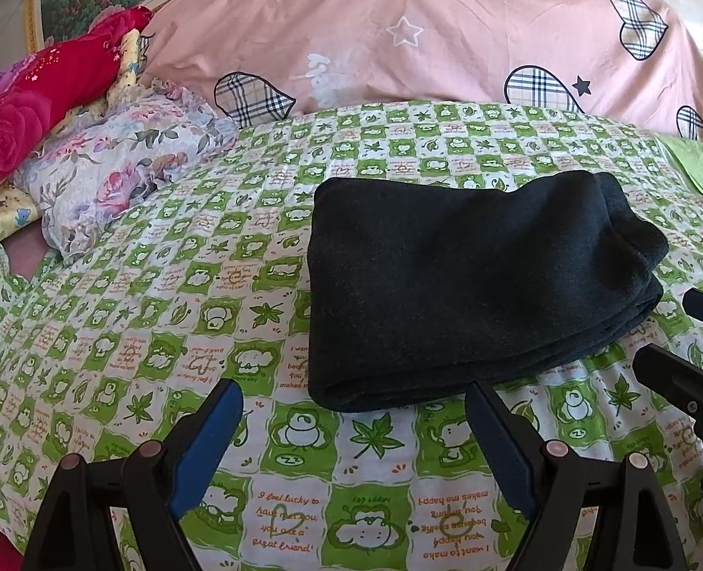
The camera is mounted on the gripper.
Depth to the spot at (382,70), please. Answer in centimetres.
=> 46.3 centimetres
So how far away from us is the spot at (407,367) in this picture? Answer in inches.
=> 5.1 inches
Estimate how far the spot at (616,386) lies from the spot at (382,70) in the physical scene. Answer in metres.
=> 0.555 metres
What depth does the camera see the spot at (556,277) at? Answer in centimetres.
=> 15.1 centimetres
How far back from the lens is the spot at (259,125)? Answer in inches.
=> 21.5 inches
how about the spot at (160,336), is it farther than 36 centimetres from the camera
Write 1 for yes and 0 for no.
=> 0
